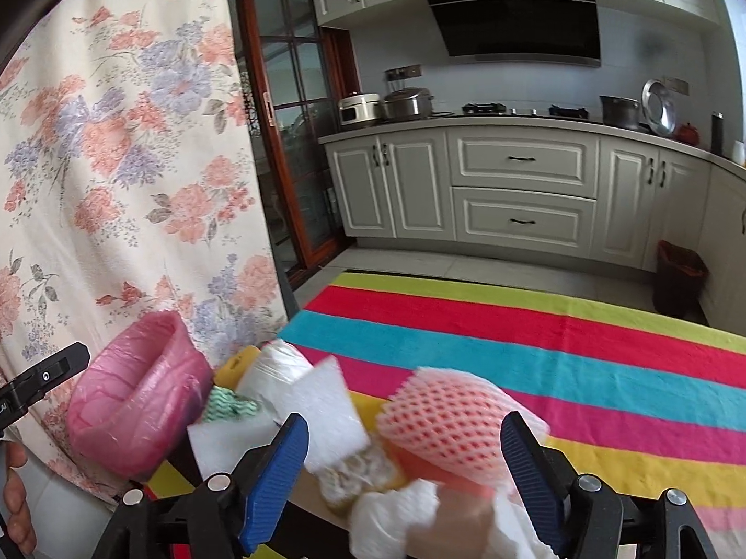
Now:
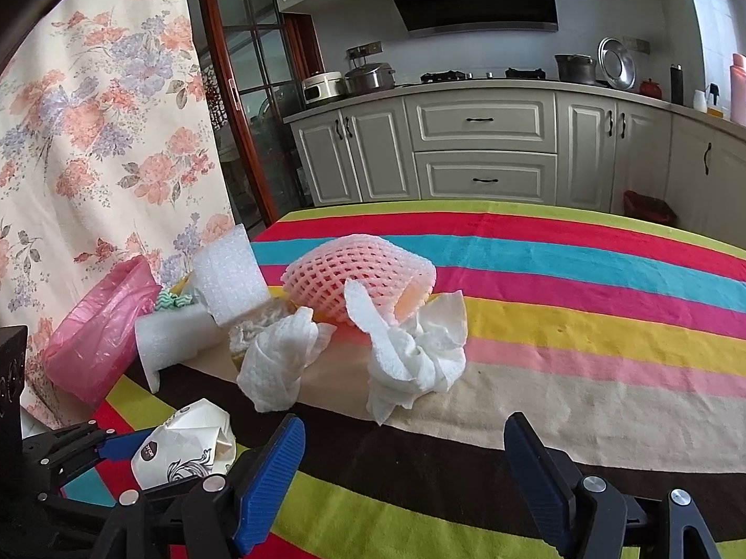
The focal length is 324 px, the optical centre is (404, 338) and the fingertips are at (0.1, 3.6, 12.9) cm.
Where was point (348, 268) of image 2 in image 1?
[462, 422]
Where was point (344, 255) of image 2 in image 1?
[457, 404]
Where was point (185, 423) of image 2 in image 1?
out of view
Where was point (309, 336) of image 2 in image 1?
[433, 514]
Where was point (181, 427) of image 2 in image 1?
out of view
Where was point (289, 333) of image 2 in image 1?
[415, 516]
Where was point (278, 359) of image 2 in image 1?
[401, 537]
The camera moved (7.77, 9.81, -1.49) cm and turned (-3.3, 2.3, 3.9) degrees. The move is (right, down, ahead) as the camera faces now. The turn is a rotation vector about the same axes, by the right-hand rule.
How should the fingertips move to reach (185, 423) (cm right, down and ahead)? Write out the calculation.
Same point in image 1: out of view, so can't triangulate
Estimated depth ≈ 16.5 cm
Right of the camera ≈ -13.8 cm
Down from the camera ≈ 5.4 cm
From the fingertips = (right, down, depth) - fingertips = (-13.8, 5.4, 16.5) - (0.1, 3.6, 12.9) = (-13.9, 1.8, 3.6) cm
Is that point where the fingertips would close? no
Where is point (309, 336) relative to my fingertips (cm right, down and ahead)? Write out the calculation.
Same point in image 1: (433, 514)
Lens distortion: too large to triangulate
Estimated depth ≈ 19.7 cm
Right of the camera ≈ -6.0 cm
Down from the camera ≈ -0.1 cm
From the fingertips = (right, down, depth) - fingertips = (-6.0, -0.1, 19.7) - (0.1, 3.6, 12.9) = (-6.1, -3.7, 6.8) cm
Is that point where the fingertips would close? no
